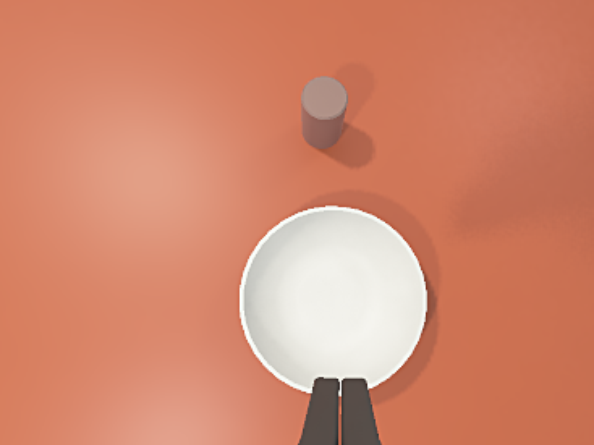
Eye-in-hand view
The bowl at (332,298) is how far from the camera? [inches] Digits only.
13.6
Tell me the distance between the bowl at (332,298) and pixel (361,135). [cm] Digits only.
14.7
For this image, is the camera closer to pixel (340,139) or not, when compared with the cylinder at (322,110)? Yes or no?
No
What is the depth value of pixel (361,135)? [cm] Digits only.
37.9
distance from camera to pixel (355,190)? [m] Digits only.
0.369
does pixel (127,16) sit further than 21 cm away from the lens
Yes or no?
Yes
